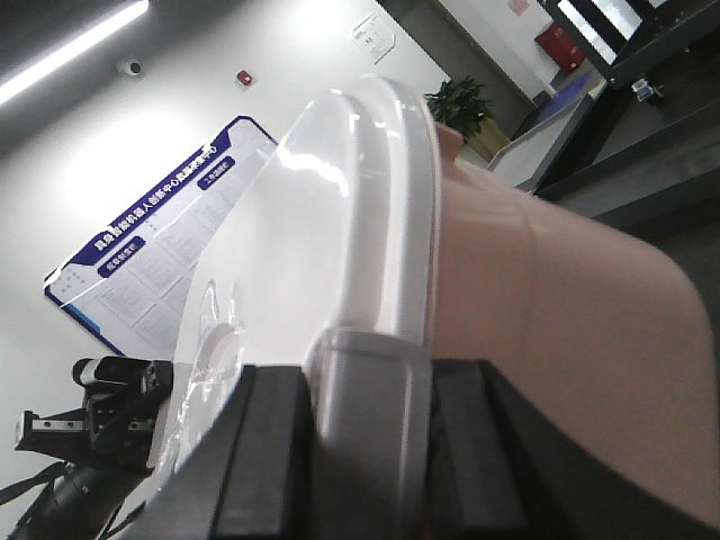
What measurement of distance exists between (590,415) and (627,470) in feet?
0.06

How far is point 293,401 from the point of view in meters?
0.09

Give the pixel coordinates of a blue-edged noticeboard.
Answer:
(147, 259)

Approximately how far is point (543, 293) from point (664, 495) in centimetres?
6.2

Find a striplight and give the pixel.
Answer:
[68, 51]

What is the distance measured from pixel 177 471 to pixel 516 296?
3.45 inches

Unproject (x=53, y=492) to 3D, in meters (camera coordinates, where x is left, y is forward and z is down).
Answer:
(0.270, 0.493, 0.212)

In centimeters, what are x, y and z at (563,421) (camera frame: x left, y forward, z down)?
(-5.0, 13.7, 4.1)

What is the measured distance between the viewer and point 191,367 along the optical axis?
0.22 metres

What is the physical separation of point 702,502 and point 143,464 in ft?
1.39

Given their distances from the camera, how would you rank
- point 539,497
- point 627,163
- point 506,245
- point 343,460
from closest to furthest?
1. point 539,497
2. point 343,460
3. point 506,245
4. point 627,163

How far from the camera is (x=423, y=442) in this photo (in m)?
0.09

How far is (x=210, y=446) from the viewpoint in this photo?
82mm

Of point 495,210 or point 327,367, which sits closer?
point 327,367

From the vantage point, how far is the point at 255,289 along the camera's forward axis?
0.18 metres

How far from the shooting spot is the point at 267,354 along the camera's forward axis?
146 mm

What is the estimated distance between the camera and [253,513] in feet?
0.22

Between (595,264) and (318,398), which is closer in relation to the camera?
(318,398)

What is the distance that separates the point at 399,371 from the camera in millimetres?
97
